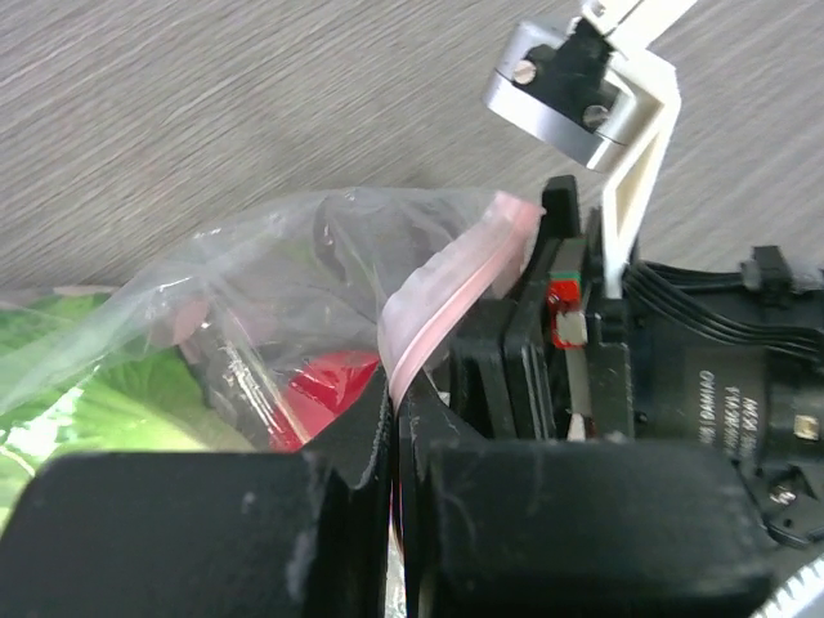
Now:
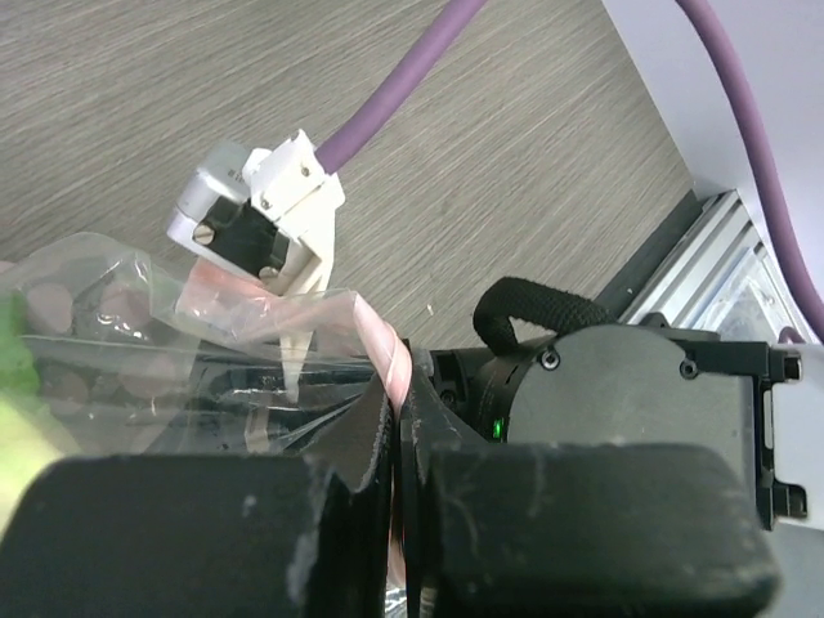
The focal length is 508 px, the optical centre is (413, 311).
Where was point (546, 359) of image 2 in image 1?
moved
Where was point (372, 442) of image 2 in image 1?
on the gripper
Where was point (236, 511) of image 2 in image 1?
on the gripper
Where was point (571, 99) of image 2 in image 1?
out of view
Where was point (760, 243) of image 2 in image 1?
out of view
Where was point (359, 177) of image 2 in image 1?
hidden
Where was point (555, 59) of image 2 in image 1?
out of view
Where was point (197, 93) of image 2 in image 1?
out of view
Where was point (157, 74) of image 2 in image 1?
out of view
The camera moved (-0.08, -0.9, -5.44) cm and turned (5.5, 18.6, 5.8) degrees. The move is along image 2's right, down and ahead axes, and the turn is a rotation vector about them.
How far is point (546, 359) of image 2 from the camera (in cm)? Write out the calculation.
Match in image 1: it moved, so can't triangulate
Depth by eye ≈ 11.9 cm
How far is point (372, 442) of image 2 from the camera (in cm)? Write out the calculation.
Match in image 1: it moves with the camera, so can't triangulate
Depth by eye ≈ 8.8 cm
